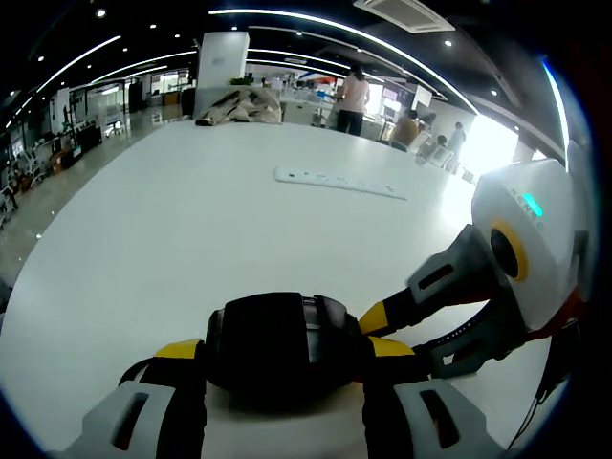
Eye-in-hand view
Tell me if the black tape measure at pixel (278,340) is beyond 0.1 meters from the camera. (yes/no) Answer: No.
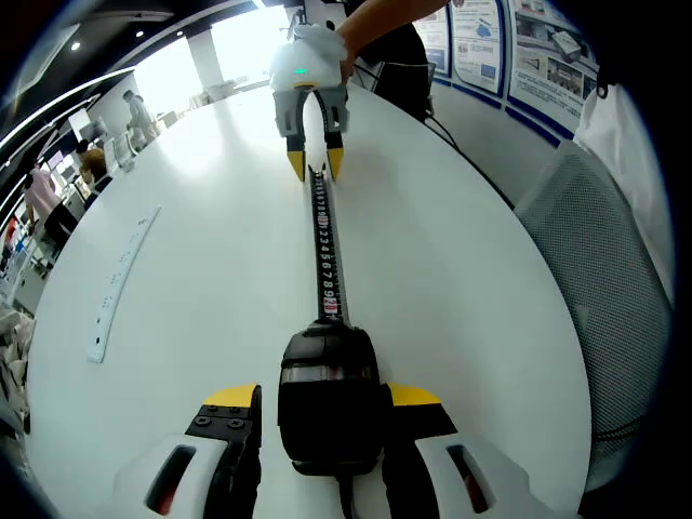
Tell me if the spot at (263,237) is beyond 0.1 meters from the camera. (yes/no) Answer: Yes.
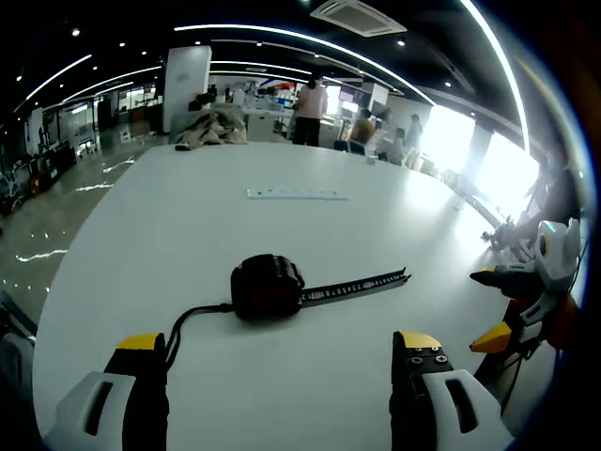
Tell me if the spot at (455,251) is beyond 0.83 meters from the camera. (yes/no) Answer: No.
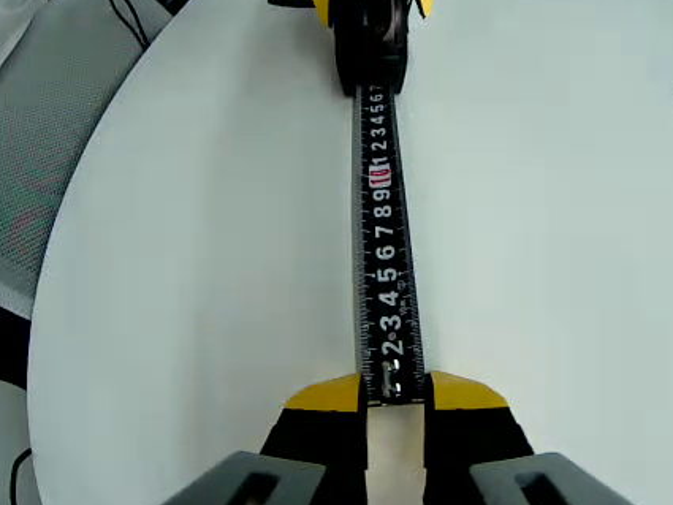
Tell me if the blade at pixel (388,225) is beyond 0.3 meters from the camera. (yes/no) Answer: No.
